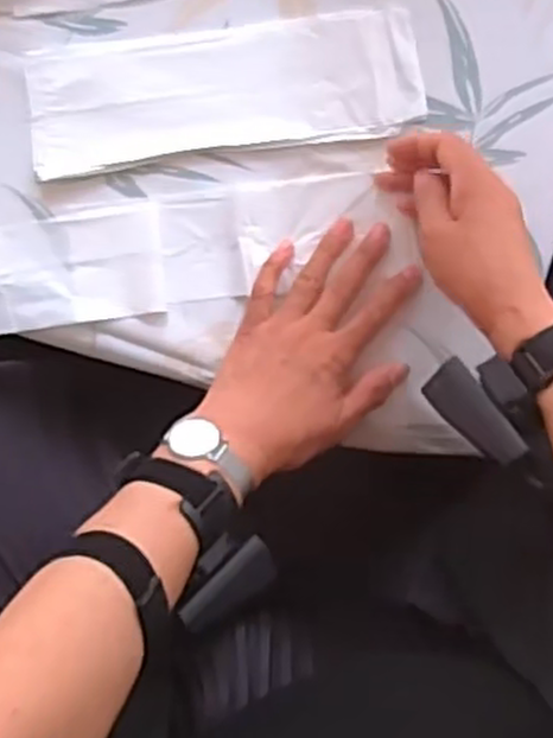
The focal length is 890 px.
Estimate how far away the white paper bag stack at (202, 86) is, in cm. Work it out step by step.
Opposite edges: (29, 119), (420, 66)
True size ≈ 28.0 cm
Size in the image = √((420 - 29)² + (119 - 66)²) = 395 px
Depth = focal length · true size / size in the image = 890 · 28.0 / 395 = 63.1 cm
